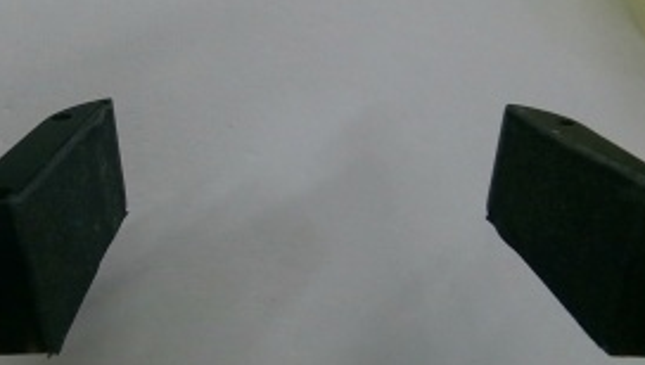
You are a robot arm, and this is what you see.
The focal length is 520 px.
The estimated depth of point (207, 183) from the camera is 5 inches.
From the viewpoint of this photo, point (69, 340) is 4 inches away.
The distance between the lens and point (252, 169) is 5 inches.
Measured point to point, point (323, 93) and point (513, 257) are 3 inches apart.
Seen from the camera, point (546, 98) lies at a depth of 7 inches.
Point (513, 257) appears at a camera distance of 6 inches.
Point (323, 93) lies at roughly 6 inches from the camera.
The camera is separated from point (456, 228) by 6 inches.
